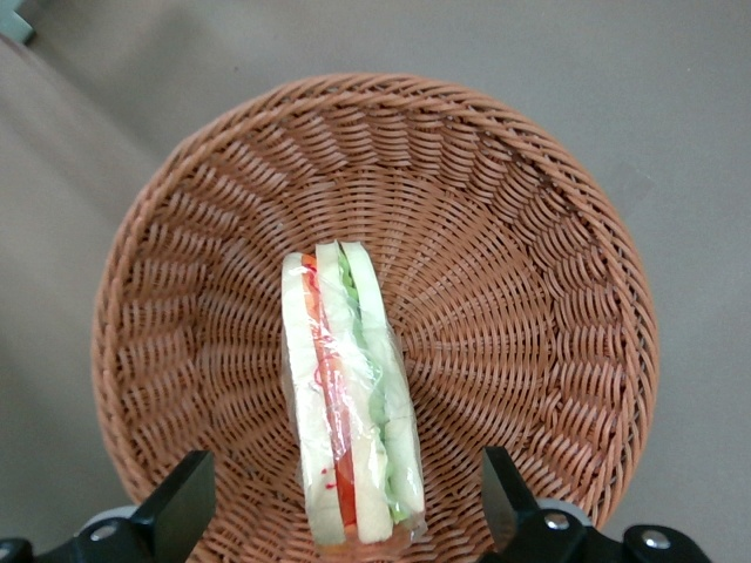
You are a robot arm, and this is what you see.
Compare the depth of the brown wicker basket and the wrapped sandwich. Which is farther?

brown wicker basket

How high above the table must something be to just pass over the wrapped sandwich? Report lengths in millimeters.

129

